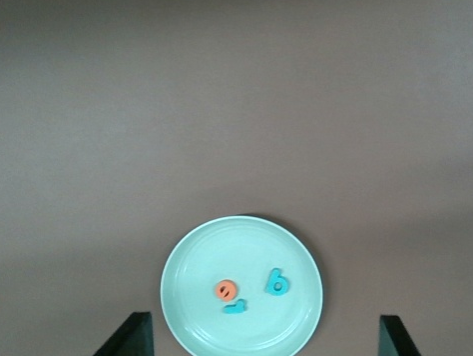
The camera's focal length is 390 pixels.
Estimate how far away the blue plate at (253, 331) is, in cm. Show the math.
Actual size ≈ 19.8 cm
Opposite edges: (161, 294), (321, 294)
Size in pixels = 321 - 161 = 160 px
Depth = focal length * actual size / size in pixels = 390 * 19.8 / 160 = 48.3 cm
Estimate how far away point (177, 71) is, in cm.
46.7
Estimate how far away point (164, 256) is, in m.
0.494
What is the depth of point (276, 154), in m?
0.475
